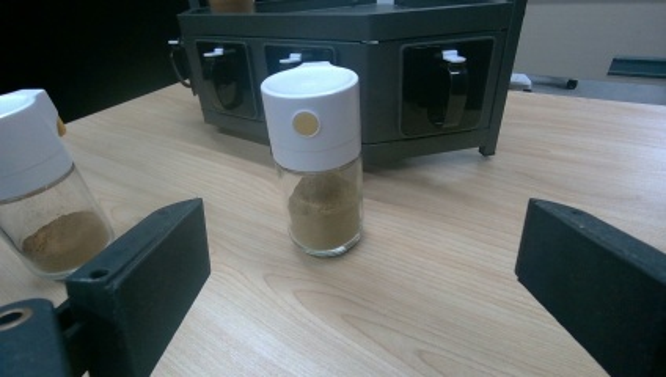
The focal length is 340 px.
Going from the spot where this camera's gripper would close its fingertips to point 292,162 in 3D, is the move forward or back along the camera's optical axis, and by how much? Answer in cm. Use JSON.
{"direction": "forward", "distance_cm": 11.1}

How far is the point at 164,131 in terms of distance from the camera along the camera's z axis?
1.799ft

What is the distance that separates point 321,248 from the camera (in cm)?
26.6

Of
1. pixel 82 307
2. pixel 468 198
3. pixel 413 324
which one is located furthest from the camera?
pixel 468 198

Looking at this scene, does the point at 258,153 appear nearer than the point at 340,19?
No

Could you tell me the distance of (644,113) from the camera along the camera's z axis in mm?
441

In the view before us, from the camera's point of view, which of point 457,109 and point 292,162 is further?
point 457,109

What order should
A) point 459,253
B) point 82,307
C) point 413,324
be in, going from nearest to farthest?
point 82,307 → point 413,324 → point 459,253

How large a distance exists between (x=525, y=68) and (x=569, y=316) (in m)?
1.637

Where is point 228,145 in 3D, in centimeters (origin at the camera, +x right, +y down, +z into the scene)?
(-14.5, -6.1, 47.7)

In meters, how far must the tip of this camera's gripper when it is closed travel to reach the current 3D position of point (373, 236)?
0.186

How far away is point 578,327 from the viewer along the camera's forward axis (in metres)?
0.079

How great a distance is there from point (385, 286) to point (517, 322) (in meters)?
0.086

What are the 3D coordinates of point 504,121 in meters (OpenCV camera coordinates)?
(0.233, -0.090, 0.459)

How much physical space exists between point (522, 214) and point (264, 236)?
22.9cm

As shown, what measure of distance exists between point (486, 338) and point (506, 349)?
0.012 meters

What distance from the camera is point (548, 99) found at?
19.91 inches

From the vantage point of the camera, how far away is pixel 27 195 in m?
0.233

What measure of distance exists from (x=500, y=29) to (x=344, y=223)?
0.732 feet

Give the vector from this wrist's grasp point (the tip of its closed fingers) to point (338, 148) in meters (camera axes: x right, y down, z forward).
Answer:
(-0.005, -0.032, 0.106)

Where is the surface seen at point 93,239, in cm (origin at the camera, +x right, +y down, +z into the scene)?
(-19.4, 4.1, 27.6)

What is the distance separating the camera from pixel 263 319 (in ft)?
0.762

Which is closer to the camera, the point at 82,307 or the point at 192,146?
the point at 82,307

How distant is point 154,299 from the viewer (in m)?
0.070

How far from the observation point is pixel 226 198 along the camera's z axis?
362mm

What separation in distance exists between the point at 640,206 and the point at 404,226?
20.3 cm

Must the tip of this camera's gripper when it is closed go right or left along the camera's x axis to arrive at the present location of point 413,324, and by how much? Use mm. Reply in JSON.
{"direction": "right", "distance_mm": 44}
